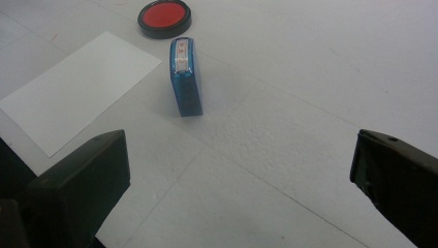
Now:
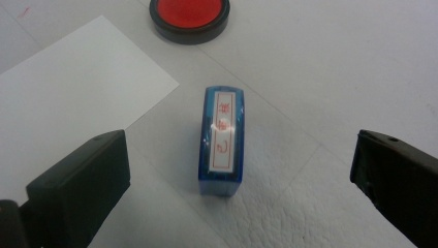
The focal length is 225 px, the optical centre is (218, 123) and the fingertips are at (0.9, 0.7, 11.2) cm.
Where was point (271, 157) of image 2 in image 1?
[226, 91]
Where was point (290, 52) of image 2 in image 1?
[235, 33]
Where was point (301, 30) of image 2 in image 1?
[241, 20]
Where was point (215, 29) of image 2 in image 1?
[182, 25]
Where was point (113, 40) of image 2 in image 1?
[115, 44]
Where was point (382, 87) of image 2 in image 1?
[299, 43]
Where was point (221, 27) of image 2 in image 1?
[187, 24]
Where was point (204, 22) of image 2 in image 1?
[174, 22]
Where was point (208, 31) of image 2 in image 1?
[178, 27]
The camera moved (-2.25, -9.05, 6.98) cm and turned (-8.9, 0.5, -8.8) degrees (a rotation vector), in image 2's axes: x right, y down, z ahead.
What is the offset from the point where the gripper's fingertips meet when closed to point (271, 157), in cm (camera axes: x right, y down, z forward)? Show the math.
In image 1: (226, 91)
Lens distortion: small
With the camera's turn undone = (226, 91) rotated by (8.9, -0.5, 8.8) degrees = (232, 56)
Shift in y = 56 − 157 = -101 px
Pixels from centre = 56 − 123 = -67 px
Depth = (focal length × move down − pixels from centre × move ahead) ÷ shift = (225 × (-9.05) − (-67) × 6.98) ÷ (-101) = (-2036.25 − (-467.66)) ÷ (-101) = -1568.59 ÷ (-101) = 15.5 cm
Right of the camera = (x − centre x) × depth ÷ focal length = (271 − 218) × 15.5 ÷ 225 = 3.7 cm
Down from the camera = (y − centre y) × depth ÷ focal length = (157 − 123) × 15.5 ÷ 225 = 2.3 cm
Offset = (right, down, depth) − fingertips = (3.7, 2.3, 15.5) − (0.9, 0.7, 11.2) = (2.8, 1.6, 4.3) cm
Would the fingertips close on that exact spot? no
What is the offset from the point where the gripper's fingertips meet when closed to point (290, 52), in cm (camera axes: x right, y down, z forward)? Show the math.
In image 1: (235, 33)
Lens distortion: small
With the camera's turn undone = (235, 33) rotated by (8.9, -0.5, 8.8) degrees = (252, -6)
Shift in y = -6 − 52 = -58 px
Pixels from centre = -6 − 123 = -129 px
Depth = (focal length × move down − pixels from centre × move ahead) ÷ shift = (225 × (-9.05) − (-129) × 6.98) ÷ (-58) = (-2036.25 − (-900.42)) ÷ (-58) = -1135.83 ÷ (-58) = 19.6 cm
Right of the camera = (x − centre x) × depth ÷ focal length = (290 − 218) × 19.6 ÷ 225 = 6.3 cm
Down from the camera = (y − centre y) × depth ÷ focal length = (52 − 123) × 19.6 ÷ 225 = -6.2 cm
Offset = (right, down, depth) − fingertips = (6.3, -6.2, 19.6) − (0.9, 0.7, 11.2) = (5.4, -6.9, 8.4) cm
Would the fingertips close on that exact spot? no
